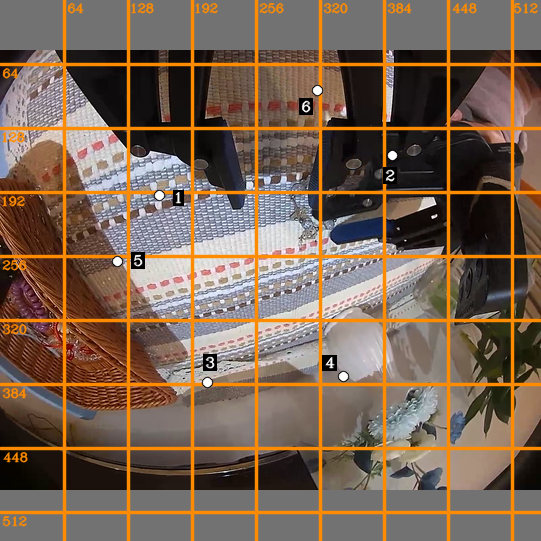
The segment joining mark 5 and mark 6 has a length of 19.3cm.
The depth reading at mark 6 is 10.7cm.
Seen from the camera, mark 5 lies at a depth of 13.0cm.
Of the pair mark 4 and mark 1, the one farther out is mark 4.
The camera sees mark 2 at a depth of 9.1cm.
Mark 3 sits 28.4cm from the camera.
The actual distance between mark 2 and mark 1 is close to 14.3cm.
